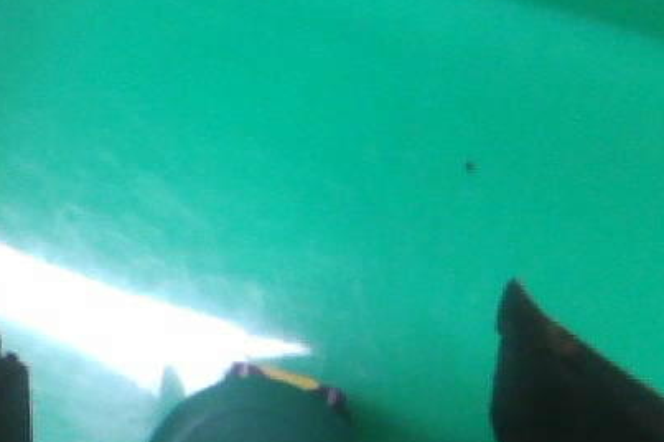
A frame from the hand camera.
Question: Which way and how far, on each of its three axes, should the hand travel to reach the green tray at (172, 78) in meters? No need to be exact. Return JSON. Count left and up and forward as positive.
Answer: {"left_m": 0.02, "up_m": 0.01, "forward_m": 0.12}

